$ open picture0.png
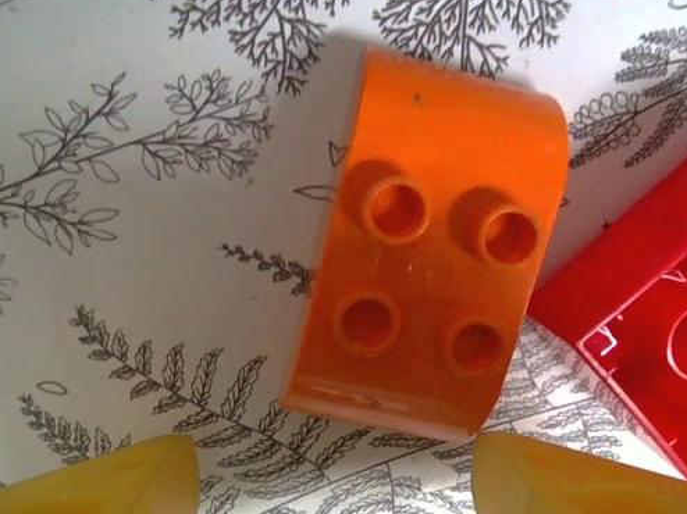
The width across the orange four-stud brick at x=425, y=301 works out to 3.2 cm.
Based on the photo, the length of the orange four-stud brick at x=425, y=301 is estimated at 5.7 cm.
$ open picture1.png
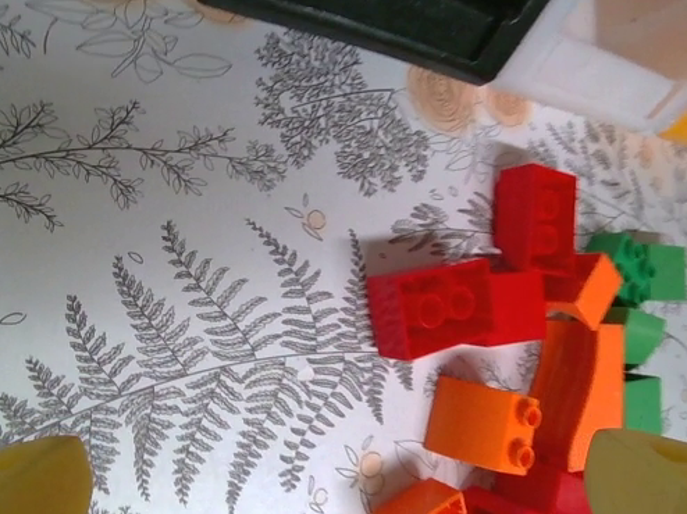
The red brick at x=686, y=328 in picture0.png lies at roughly 8.0 cm from the camera.
